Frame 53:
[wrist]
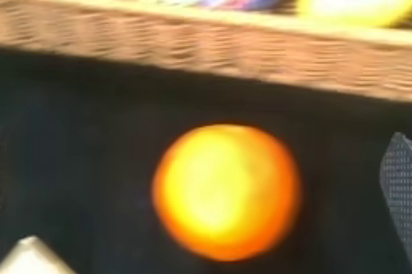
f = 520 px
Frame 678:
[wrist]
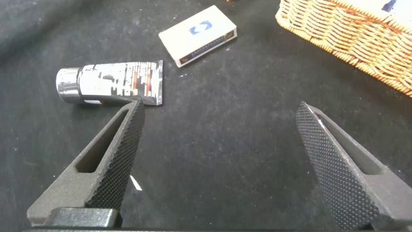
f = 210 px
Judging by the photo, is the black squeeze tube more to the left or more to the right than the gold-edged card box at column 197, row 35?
left
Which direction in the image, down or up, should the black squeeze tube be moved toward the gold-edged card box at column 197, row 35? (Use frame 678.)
up
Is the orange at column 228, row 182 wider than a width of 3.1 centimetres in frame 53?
yes
